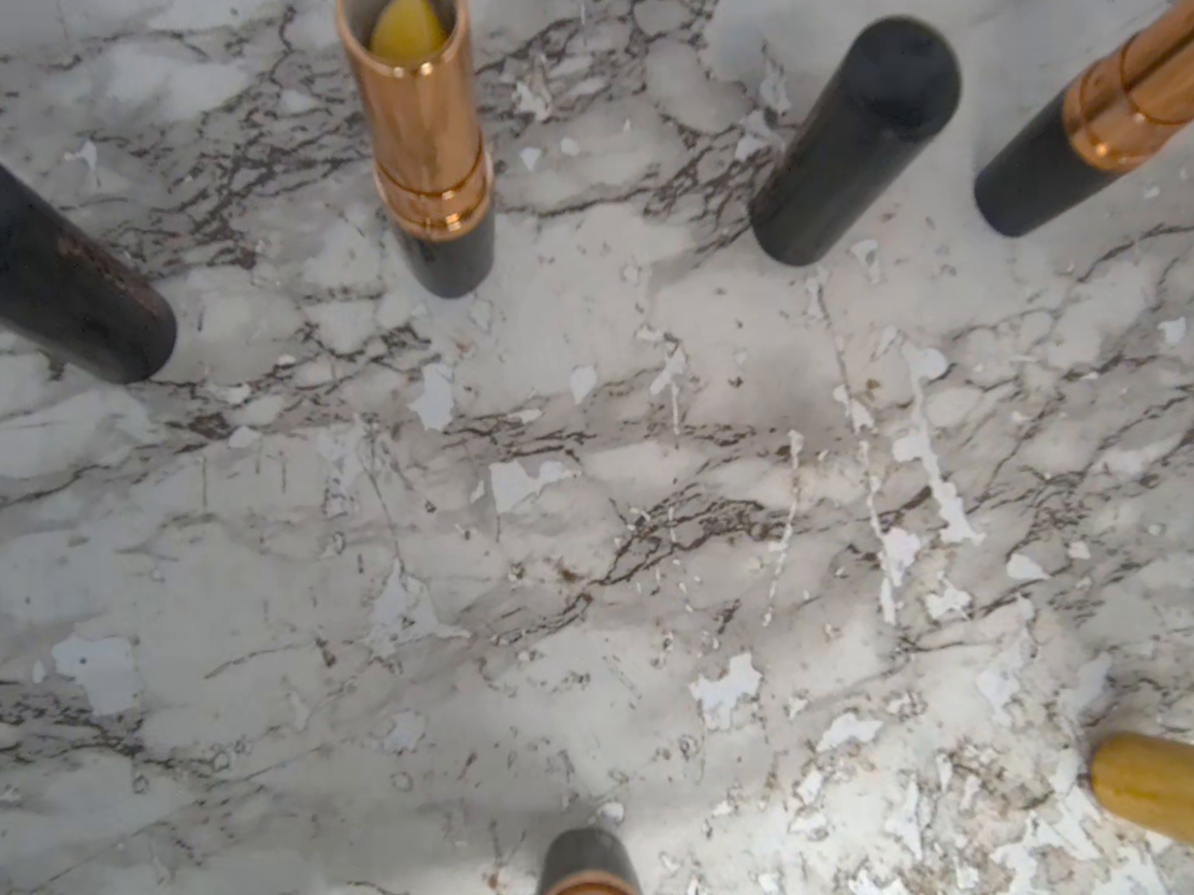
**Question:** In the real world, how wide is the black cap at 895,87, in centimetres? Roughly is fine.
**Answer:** 2 centimetres.

